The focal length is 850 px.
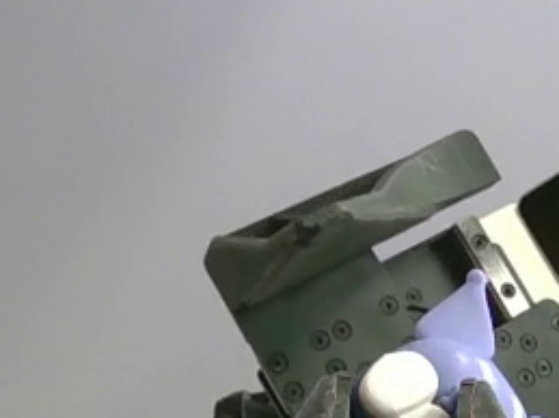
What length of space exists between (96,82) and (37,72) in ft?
0.154

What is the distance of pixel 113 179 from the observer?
784mm

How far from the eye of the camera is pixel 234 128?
77.8 centimetres

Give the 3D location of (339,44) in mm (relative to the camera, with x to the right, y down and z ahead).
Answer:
(55, -145, 770)

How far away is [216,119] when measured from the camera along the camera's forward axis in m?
0.778

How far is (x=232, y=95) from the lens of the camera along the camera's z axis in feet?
2.544

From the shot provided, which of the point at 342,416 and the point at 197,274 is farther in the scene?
the point at 197,274

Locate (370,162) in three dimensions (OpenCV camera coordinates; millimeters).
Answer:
(84, -42, 781)

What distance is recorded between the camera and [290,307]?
0.853ft

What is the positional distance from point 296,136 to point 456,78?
155 mm

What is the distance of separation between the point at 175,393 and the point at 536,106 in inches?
16.90

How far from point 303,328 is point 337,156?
53.1 cm

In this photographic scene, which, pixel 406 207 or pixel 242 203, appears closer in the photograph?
pixel 406 207

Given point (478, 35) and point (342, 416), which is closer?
point (342, 416)

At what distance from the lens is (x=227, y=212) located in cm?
78.7

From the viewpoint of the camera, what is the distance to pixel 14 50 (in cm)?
77.2

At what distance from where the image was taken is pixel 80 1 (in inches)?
30.25
